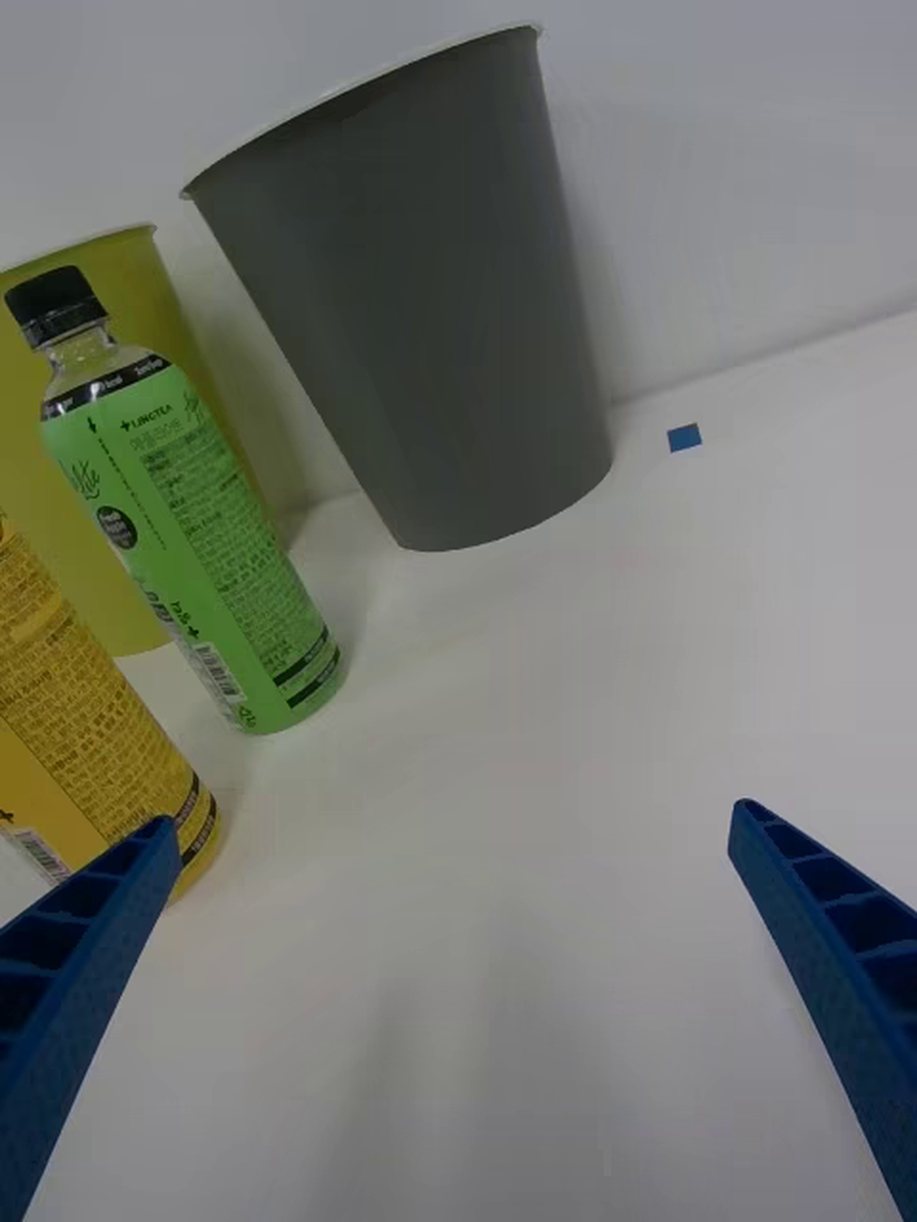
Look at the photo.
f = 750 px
Where the yellow-label bottle located at [77, 757] is the reference, is the gray bin located at [421, 264] right or left of it in the photo? right
To place the gray bin located at [421, 264] at the yellow-label bottle located at [77, 757], would a person move it down or up in the picture? down
Is the yellow-label bottle located at [77, 757] farther from the camera or closer to it than the gray bin located at [421, 264]? closer
When the green-label bottle located at [148, 461] is moved to the yellow-label bottle located at [77, 757], is the motion up or down in the image? down
Is the green-label bottle located at [148, 461] too wide for a 2.9 cm grip? yep
